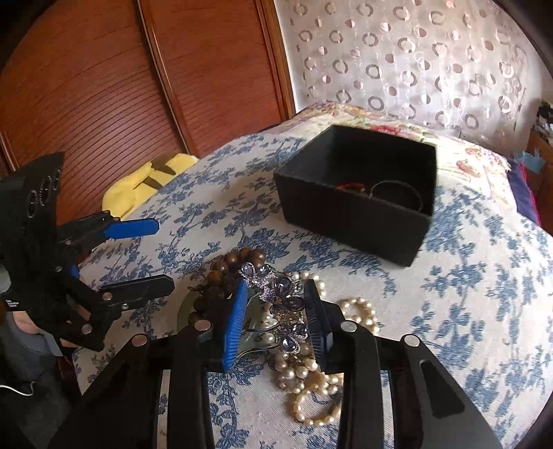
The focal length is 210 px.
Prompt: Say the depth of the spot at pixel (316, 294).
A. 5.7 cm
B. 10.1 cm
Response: B. 10.1 cm

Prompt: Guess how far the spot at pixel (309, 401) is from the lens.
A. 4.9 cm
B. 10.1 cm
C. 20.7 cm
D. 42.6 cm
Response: B. 10.1 cm

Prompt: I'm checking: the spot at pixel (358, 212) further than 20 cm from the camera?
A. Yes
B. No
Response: B. No

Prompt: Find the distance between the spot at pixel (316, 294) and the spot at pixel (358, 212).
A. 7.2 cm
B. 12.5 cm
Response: A. 7.2 cm

